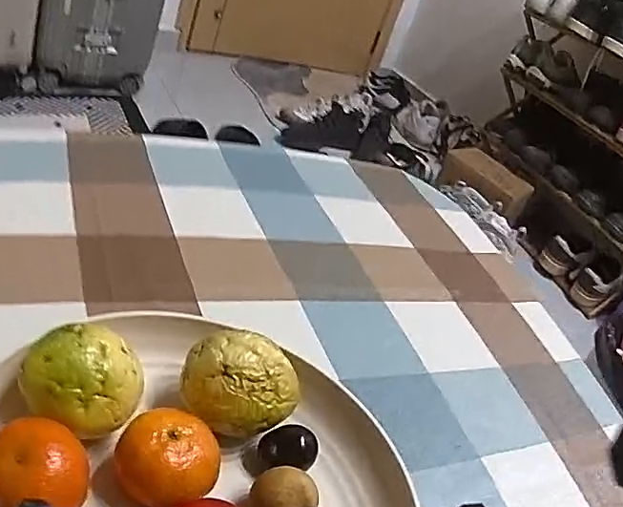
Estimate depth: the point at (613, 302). 1516 mm
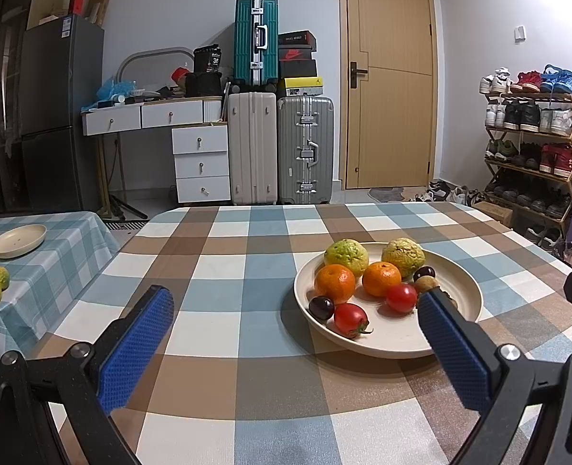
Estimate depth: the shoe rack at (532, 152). 1227 mm
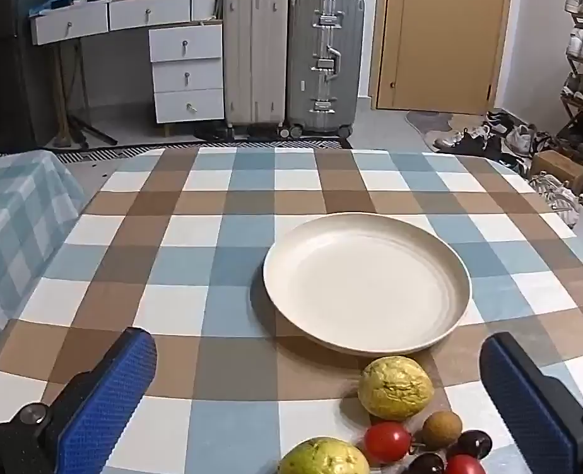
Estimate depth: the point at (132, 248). 421 mm
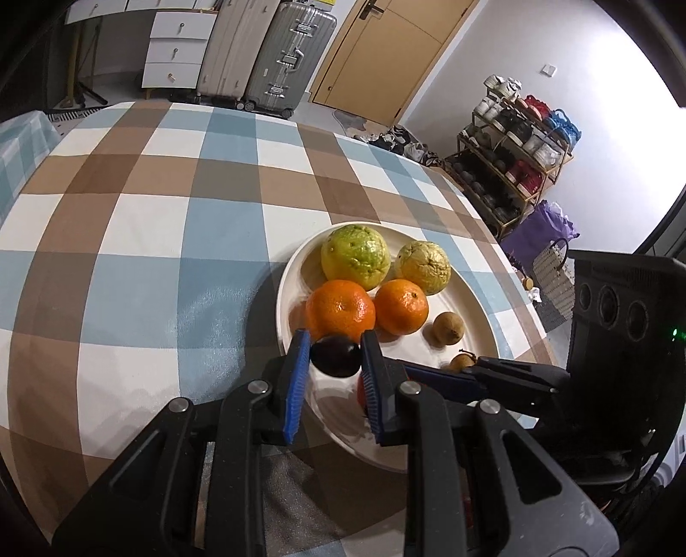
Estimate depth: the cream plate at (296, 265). 164 mm
